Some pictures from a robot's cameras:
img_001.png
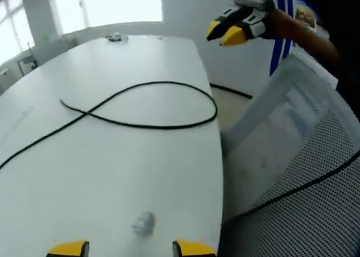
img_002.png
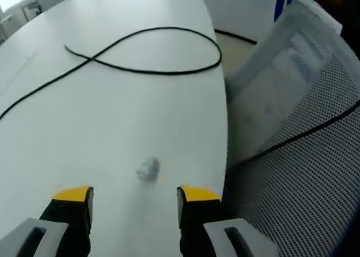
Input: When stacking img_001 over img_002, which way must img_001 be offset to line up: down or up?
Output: Up.
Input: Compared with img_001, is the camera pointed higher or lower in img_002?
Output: Lower.
